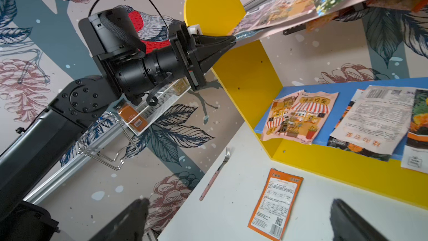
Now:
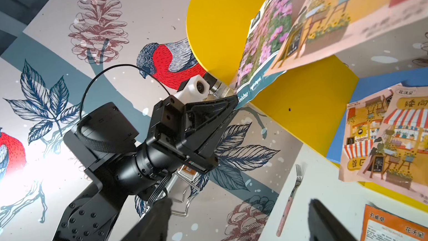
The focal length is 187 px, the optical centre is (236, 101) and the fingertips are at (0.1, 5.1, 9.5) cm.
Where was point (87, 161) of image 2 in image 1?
[95, 51]
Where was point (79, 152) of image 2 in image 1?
[89, 39]
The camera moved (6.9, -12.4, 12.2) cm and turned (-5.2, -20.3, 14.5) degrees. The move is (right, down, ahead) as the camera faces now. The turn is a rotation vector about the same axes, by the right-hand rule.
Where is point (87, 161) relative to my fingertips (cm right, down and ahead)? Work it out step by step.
Match in image 1: (95, 51)
Lens distortion: small, but non-square pixels can throw off triangulation
Estimated depth ≈ 24.8 cm
Right of the camera ≈ -19.8 cm
Down from the camera ≈ 7.4 cm
From the fingertips = (right, down, depth) - fingertips = (-19.8, 7.4, 24.8) - (0.1, 5.1, 9.5) = (-19.9, 2.3, 15.3) cm
Would closing now pinch that exact spot? no
